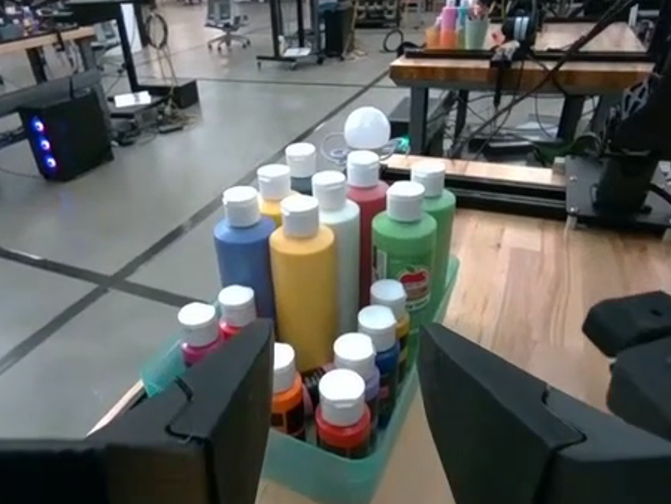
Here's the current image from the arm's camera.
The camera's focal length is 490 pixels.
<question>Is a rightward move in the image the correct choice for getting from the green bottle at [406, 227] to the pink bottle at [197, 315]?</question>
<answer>no</answer>
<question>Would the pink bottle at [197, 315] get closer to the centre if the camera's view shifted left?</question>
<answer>yes</answer>
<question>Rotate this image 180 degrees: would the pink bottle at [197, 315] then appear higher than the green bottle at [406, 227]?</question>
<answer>yes</answer>
